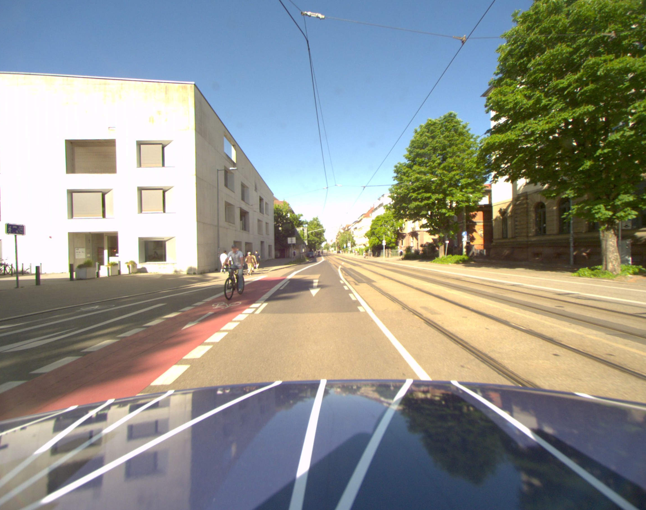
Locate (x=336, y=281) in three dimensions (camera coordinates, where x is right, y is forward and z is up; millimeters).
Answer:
(710, 13138, -1367)

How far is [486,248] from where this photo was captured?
3477cm

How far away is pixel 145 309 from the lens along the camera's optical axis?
787cm

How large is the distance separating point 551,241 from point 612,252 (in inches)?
420

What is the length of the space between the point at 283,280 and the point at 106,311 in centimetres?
832

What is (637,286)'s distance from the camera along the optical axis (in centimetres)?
990

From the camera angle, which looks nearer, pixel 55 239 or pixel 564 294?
pixel 564 294

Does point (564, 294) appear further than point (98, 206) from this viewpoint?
No

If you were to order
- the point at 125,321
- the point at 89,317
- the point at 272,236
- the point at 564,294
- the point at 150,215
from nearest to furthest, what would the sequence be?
the point at 125,321
the point at 89,317
the point at 564,294
the point at 150,215
the point at 272,236

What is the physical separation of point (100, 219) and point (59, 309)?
12.9 m

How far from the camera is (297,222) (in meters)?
53.4

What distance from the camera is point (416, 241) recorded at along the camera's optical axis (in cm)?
5054

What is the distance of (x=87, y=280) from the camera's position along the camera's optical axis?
46.0 ft

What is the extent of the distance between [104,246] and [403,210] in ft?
94.8

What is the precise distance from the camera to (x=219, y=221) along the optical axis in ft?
69.7

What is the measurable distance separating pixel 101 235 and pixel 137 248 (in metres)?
5.73

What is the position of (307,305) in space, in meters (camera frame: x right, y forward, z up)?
(-0.49, 7.73, -1.53)

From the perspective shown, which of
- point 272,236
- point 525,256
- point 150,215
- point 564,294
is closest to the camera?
point 564,294

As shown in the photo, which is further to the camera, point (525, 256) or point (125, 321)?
point (525, 256)

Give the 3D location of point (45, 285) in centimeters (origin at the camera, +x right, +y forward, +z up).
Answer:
(-1348, 1242, -150)

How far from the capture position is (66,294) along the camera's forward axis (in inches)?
413

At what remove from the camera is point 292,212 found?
62.1 m

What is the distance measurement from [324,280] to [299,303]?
551 centimetres
